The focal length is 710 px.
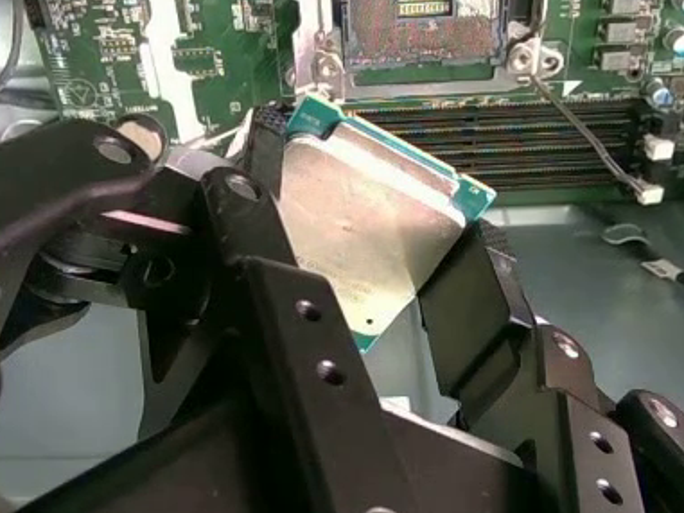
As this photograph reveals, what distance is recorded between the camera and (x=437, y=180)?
0.147m

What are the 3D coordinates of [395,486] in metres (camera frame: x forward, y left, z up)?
(0.071, -0.005, -0.023)

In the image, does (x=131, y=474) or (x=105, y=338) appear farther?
(x=105, y=338)

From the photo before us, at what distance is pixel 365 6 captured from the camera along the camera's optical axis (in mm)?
247

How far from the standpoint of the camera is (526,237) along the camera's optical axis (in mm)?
293

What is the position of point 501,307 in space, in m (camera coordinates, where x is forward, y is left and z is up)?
(0.130, -0.029, -0.009)

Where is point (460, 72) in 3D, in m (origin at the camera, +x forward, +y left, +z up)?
(0.264, -0.044, 0.069)

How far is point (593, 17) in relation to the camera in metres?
0.253

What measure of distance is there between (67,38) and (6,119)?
6.0 cm

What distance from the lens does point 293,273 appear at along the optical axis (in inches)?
3.81

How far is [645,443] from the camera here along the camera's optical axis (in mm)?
110

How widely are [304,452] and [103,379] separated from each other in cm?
17.8

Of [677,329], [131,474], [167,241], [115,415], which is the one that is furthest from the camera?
[677,329]

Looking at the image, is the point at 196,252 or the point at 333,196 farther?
the point at 333,196

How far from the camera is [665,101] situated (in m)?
0.265

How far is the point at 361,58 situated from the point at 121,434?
0.503 ft

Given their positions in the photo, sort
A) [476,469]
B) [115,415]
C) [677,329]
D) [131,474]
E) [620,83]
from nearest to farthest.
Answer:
[131,474], [476,469], [115,415], [677,329], [620,83]

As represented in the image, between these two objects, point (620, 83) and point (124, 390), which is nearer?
point (124, 390)

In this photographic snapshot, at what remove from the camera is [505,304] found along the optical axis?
13.0cm

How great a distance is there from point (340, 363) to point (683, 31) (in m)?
0.226

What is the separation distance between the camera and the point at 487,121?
27.7 cm

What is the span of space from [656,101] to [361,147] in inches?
6.71
